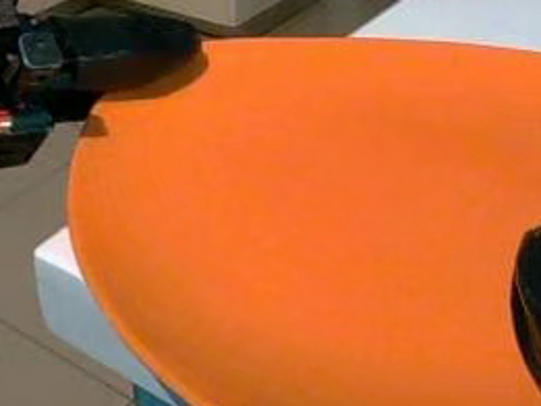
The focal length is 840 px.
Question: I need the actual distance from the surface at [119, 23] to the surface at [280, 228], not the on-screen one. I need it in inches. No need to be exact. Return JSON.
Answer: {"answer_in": 4}

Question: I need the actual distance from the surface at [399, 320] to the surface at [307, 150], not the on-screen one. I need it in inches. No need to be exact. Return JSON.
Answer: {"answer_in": 3}

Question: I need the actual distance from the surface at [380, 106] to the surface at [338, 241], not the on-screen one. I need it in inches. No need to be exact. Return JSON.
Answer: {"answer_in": 3}

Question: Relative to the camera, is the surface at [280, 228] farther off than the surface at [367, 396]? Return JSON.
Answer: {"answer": true}

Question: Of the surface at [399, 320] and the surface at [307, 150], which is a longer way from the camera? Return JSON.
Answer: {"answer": "surface at [307, 150]"}

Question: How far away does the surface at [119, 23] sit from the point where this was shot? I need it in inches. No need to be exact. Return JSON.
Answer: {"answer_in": 12}

